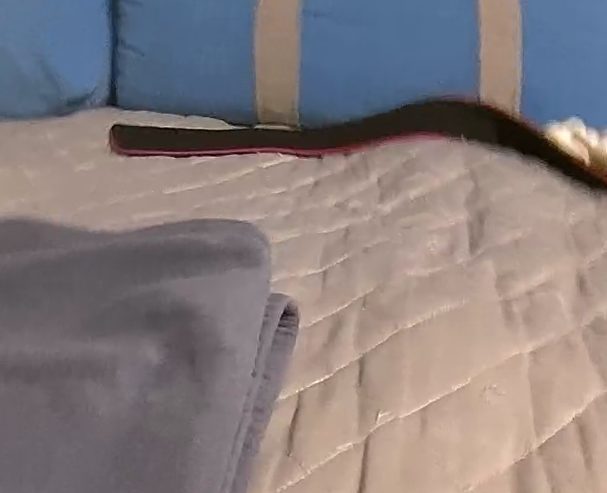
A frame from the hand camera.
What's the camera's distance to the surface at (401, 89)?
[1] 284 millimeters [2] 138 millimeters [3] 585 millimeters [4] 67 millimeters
[3]

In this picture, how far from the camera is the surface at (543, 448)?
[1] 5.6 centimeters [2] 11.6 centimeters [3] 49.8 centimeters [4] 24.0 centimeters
[4]

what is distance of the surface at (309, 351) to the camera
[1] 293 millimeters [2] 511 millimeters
[1]

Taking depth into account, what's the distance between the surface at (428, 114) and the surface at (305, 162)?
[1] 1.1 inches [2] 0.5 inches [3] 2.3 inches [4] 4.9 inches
[4]

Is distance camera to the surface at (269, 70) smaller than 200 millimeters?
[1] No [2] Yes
[1]

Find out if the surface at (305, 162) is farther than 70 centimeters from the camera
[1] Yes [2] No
[2]

